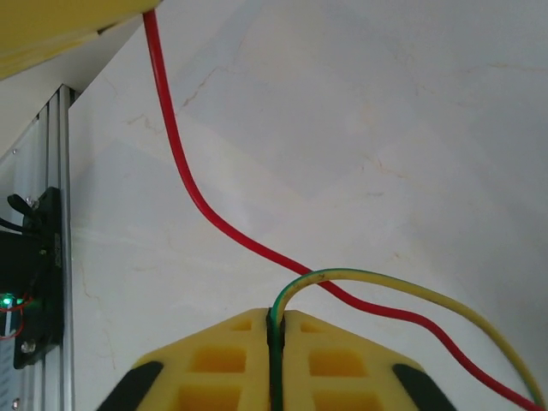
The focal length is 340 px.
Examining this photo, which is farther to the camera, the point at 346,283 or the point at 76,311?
the point at 76,311

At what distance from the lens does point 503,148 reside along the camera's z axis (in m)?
0.15

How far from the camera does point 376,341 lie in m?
0.16

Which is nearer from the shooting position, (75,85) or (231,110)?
(231,110)

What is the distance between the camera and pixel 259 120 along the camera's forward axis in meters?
0.25

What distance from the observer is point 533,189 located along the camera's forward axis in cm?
14.3

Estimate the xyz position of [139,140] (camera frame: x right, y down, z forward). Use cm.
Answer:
(-13.6, -6.6, 34.2)

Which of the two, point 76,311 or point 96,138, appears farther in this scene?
point 96,138

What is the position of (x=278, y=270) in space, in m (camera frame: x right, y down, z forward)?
(0.004, 0.039, 0.202)

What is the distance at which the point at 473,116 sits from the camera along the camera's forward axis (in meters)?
0.17

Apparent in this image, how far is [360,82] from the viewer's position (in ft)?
0.69

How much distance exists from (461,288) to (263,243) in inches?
4.43

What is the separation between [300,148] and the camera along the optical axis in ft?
0.73

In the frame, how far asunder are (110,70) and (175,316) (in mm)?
361

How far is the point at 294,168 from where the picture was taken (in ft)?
0.72

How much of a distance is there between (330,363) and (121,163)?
1.093 feet

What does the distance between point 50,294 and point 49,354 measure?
56mm

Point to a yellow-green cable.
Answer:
[384,281]
